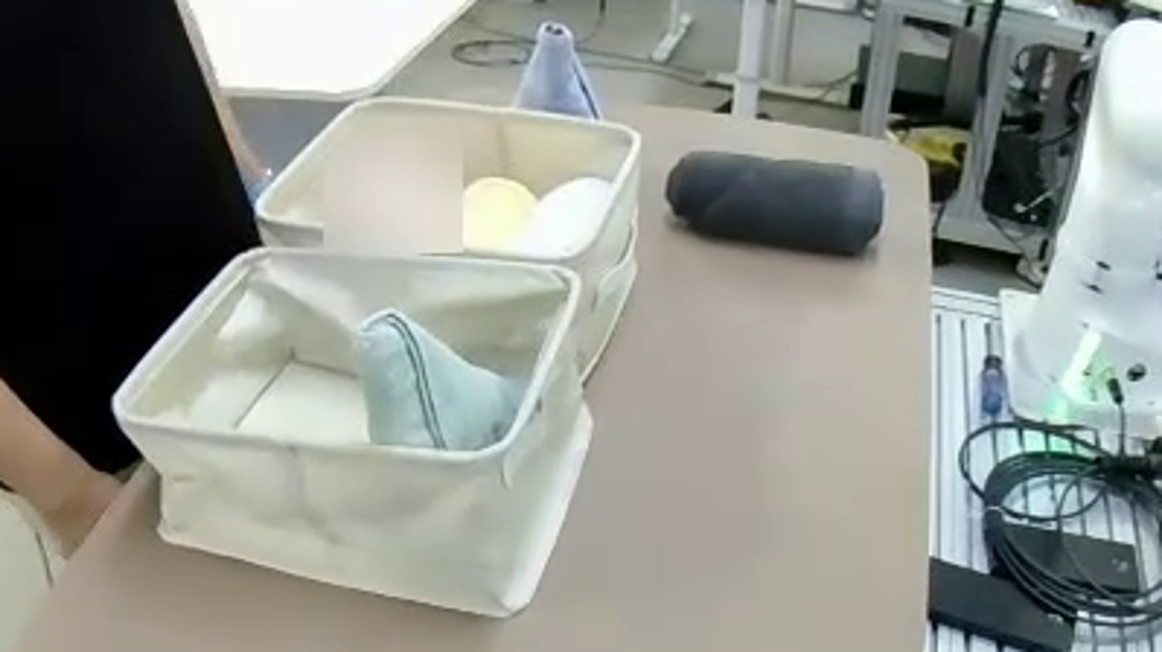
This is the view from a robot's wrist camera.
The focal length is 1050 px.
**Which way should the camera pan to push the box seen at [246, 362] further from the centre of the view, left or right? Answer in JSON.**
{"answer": "right"}

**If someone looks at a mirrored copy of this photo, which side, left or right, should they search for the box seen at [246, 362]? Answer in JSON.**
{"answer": "right"}

